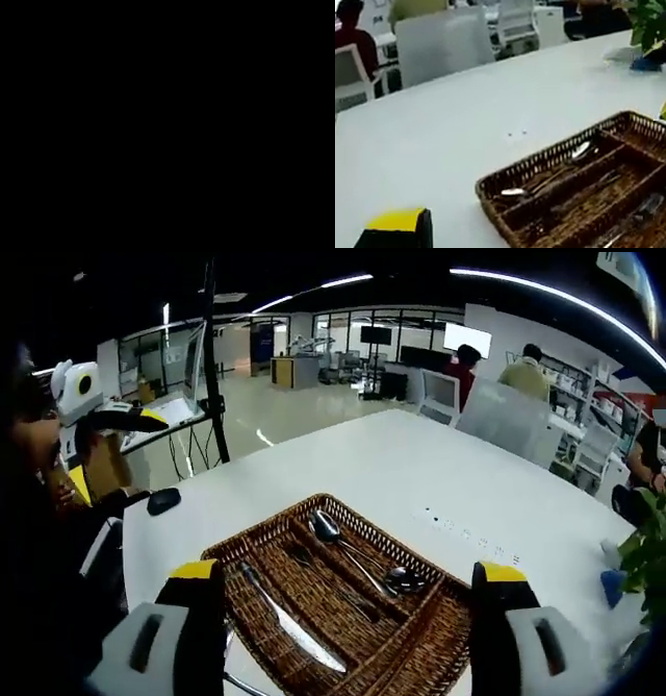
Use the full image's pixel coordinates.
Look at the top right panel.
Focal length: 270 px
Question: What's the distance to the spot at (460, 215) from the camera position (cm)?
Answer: I'd say 43.7 centimetres.

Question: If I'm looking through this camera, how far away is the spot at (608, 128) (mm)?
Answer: Estimated at 526 millimetres.

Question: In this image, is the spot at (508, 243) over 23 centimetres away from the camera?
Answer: Yes

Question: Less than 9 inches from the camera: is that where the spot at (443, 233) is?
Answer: No

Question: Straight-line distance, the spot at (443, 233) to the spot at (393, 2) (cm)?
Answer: About 227.6 centimetres.

